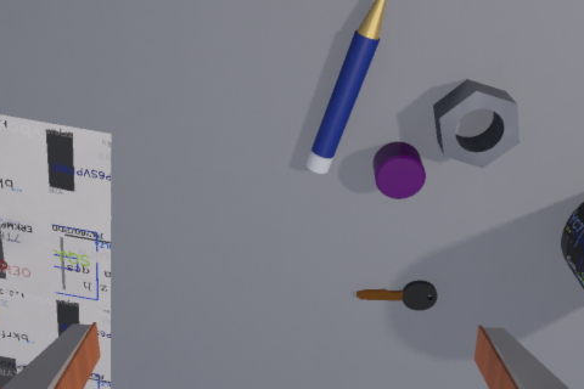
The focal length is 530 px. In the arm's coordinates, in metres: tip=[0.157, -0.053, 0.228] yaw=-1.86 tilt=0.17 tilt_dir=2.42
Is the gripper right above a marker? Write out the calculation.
Marker: at (347, 86)
Where the gripper would land: (309, 122)
Gap right in the image ≈ 0.020 m
Gap up in the image ≈ 0.026 m
Image right, in the arm's axes = (cos(yaw), sin(yaw)) = (cos(-1.86), sin(-1.86)) = (-0.285, -0.958)
Image up, in the arm's axes = (-sin(yaw), cos(yaw)) = (0.958, -0.285)
Move = gap right × image right + gap up × image up = 0.020 × (-0.285, -0.958) + 0.026 × (0.958, -0.285) = (0.019, -0.027) m
Target = tip + move = (0.157, -0.053) + (0.019, -0.027) = (0.176, -0.080) m
Length of the move = √(0.019² + (-0.027)²) = 0.033 m
Lined up (within 0.02 m)? 0.033 ≥ 0.02, so no
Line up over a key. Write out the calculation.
Key: at (408, 294)
Where the gripper would land: (309, 122)
Gap right in the image ≈ 0.069 m
Gap up in the image ≈ -0.118 m
Image right, in the arm's axes = (cos(yaw), sin(yaw)) = (cos(-1.86), sin(-1.86)) = (-0.285, -0.958)
Image up, in the arm's axes = (-sin(yaw), cos(yaw)) = (0.958, -0.285)
Move = gap right × image right + gap up × image up = 0.069 × (-0.285, -0.958) + (-0.118) × (0.958, -0.285) = (-0.133, -0.032) m
Target = tip + move = (0.157, -0.053) + (-0.133, -0.032) = (0.024, -0.085) m
Length of the move = √((-0.133)² + (-0.032)²) = 0.137 m
Lined up to begin with (within 0.02 m)? 0.137 ≥ 0.02, so no
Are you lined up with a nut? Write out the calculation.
Nut: at (484, 141)
Where the gripper would land: (309, 122)
Gap right in the image ≈ 0.096 m
Gap up in the image ≈ -0.004 m
Image right, in the arm's axes = (cos(yaw), sin(yaw)) = (cos(-1.86), sin(-1.86)) = (-0.285, -0.958)
Image up, in the arm's axes = (-sin(yaw), cos(yaw)) = (0.958, -0.285)
Move = gap right × image right + gap up × image up = 0.096 × (-0.285, -0.958) + (-0.004) × (0.958, -0.285) = (-0.031, -0.091) m
Target = tip + move = (0.157, -0.053) + (-0.031, -0.091) = (0.126, -0.144) m
Length of the move = √((-0.031)² + (-0.091)²) = 0.096 m
Lined up (within 0.02 m)? 0.096 ≥ 0.02, so no
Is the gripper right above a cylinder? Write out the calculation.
Cylinder: at (398, 170)
Where the gripper would land: (309, 122)
Gap right in the image ≈ 0.050 m
Gap up in the image ≈ -0.018 m
Image right, in the arm's axes = (cos(yaw), sin(yaw)) = (cos(-1.86), sin(-1.86)) = (-0.285, -0.958)
Image up, in the arm's axes = (-sin(yaw), cos(yaw)) = (0.958, -0.285)
Move = gap right × image right + gap up × image up = 0.050 × (-0.285, -0.958) + (-0.018) × (0.958, -0.285) = (-0.031, -0.043) m
Target = tip + move = (0.157, -0.053) + (-0.031, -0.043) = (0.126, -0.096) m
Length of the move = √((-0.031)² + (-0.043)²) = 0.053 m
Lined up (within 0.02 m)? 0.053 ≥ 0.02, so no
